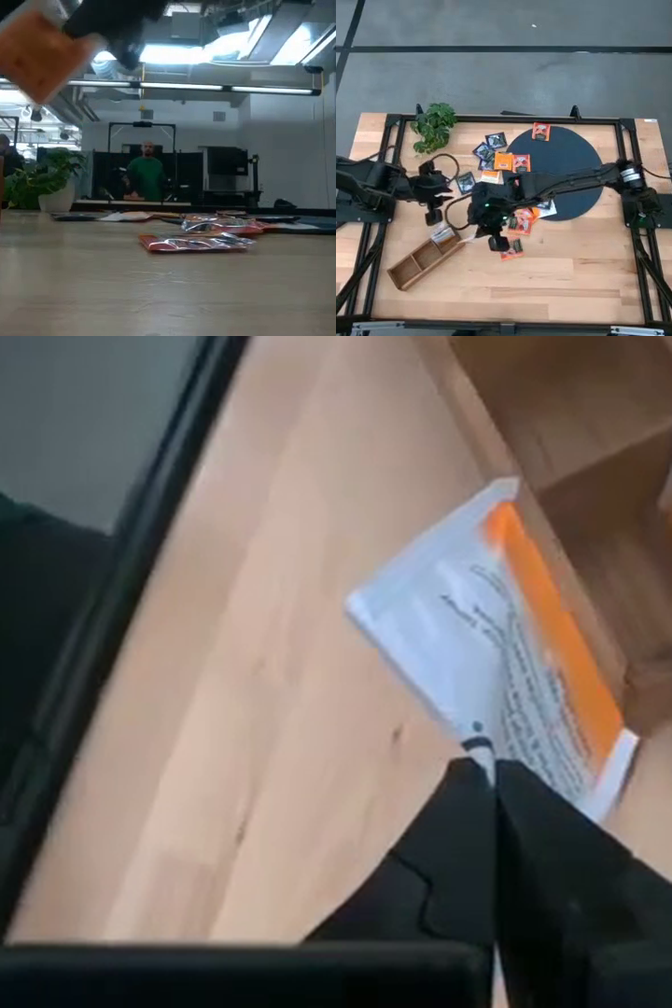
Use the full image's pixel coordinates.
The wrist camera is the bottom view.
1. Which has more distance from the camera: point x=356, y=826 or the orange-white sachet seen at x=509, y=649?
point x=356, y=826
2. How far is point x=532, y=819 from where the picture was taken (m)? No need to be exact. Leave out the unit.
0.08
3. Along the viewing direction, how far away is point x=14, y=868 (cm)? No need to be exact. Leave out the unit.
33
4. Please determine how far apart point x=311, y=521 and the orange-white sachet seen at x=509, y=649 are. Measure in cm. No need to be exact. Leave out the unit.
22
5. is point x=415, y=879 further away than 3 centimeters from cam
yes
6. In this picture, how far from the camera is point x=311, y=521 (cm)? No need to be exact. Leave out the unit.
33
